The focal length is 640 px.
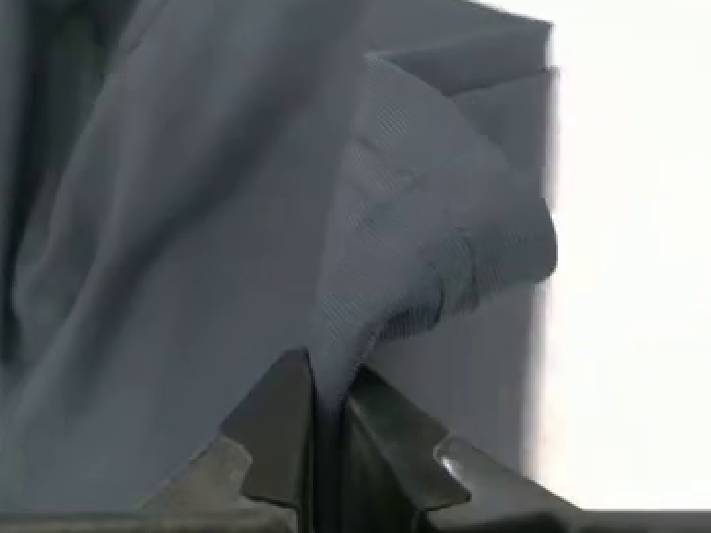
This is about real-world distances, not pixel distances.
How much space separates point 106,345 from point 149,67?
103 mm

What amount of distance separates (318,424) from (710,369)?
0.14m

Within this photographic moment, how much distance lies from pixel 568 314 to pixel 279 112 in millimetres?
116

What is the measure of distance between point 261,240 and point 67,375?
88 millimetres

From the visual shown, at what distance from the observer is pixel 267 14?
0.736ft

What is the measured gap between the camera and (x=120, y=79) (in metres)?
0.23

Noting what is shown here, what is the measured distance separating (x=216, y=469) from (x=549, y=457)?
148 mm

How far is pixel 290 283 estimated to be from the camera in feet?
0.70

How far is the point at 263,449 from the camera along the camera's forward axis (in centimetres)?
6.9

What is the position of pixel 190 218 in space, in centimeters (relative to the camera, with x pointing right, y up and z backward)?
(-6.0, 1.7, -22.4)

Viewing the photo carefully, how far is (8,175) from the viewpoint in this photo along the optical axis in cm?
24.4

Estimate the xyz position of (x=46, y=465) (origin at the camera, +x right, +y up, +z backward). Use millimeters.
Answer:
(-113, -73, -216)

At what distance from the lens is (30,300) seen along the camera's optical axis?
0.24 metres

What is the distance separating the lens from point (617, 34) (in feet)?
0.70

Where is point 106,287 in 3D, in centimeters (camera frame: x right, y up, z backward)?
(-9.1, -0.8, -22.1)

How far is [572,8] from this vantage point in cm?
21.9

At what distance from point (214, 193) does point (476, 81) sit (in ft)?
0.32

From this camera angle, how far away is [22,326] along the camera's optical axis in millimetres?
237
